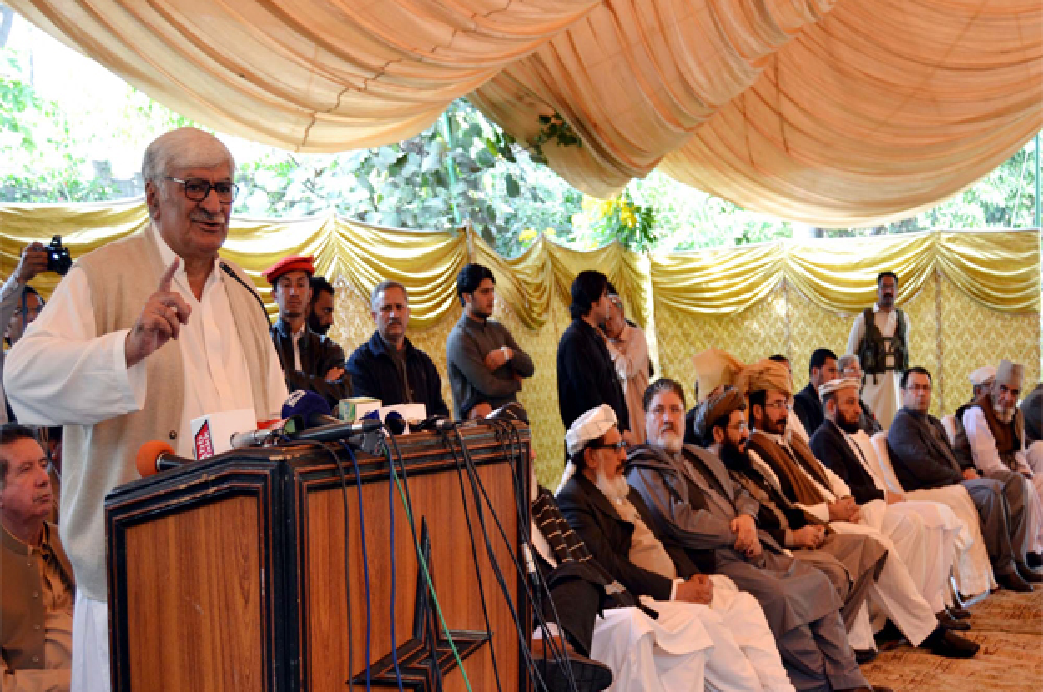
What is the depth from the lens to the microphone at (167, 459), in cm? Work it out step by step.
Edge pixels: (140, 476), (190, 459)
Real span across the view ≈ 8.2 cm
Span in pixels = √((190 − 140)² + (476 − 459)²) = 53 px
Focal length ≈ 1080 px
Depth = focal length × real span ÷ span in pixels = 1080 × 8.2 ÷ 53 = 167.1 cm
